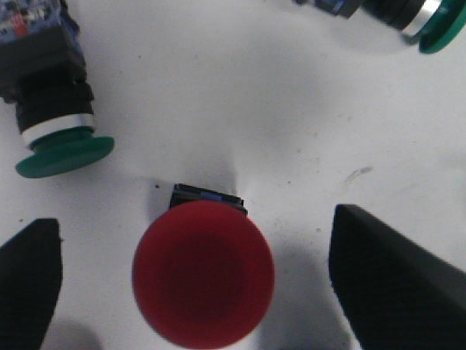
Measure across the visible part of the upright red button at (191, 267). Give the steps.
Real span ≈ 3.9 cm
Endpoints: (135, 254), (273, 287)
Span in pixels = √((273 - 135)² + (287 - 254)²) = 142 px
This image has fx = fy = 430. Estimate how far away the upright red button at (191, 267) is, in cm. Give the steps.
Distance = focal length × real span / span in pixels = 430 × 3.9 / 142 = 11.8 cm
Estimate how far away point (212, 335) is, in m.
0.111
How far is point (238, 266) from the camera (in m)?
0.115
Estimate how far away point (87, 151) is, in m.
0.162
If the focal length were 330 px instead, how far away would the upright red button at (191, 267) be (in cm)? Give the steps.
Distance = focal length × real span / span in pixels = 330 × 3.9 / 142 = 9.1 cm
